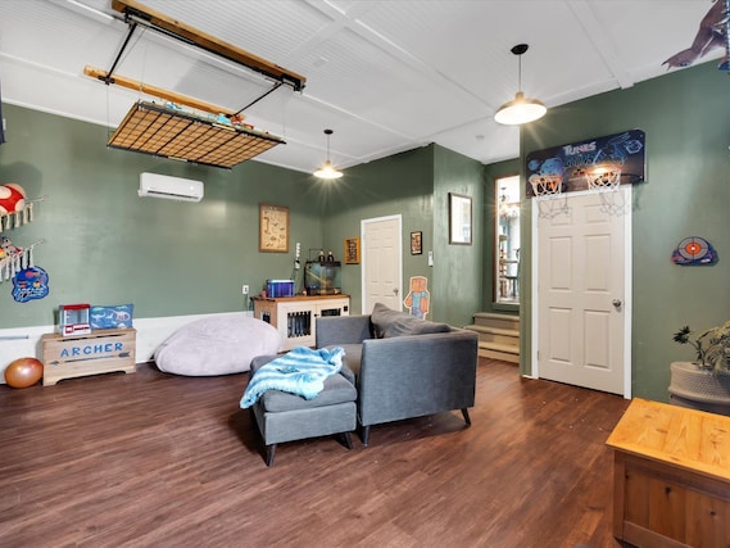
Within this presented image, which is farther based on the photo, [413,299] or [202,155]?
[413,299]

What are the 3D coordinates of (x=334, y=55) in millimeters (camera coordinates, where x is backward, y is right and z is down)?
(-3044, -270, -1879)

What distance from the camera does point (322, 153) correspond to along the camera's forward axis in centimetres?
562

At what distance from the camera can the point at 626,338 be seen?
3.59 m

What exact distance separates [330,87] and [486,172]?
3.57 m

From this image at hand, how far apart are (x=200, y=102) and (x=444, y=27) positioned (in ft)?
8.66

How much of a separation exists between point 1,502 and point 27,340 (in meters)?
2.78

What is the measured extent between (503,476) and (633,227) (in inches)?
110

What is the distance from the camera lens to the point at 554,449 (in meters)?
2.57

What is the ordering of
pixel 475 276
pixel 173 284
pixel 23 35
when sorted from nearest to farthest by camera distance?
1. pixel 23 35
2. pixel 173 284
3. pixel 475 276

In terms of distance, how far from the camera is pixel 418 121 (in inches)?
176

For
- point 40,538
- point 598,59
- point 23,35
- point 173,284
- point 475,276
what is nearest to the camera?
point 40,538

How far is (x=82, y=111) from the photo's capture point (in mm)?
3997

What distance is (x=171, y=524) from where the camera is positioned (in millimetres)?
1735

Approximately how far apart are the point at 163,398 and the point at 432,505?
2.77 m

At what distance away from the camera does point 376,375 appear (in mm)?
2525

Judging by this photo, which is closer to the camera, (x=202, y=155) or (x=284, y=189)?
(x=202, y=155)

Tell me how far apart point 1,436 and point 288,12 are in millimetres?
3732

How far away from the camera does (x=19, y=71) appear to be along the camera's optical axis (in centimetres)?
315

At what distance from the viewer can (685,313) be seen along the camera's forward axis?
3.30 metres

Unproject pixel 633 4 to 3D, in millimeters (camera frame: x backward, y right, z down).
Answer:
(-2538, 1857, -1872)

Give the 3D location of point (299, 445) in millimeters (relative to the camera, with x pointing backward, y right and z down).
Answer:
(-2526, -473, 1233)

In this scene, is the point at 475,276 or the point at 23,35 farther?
the point at 475,276
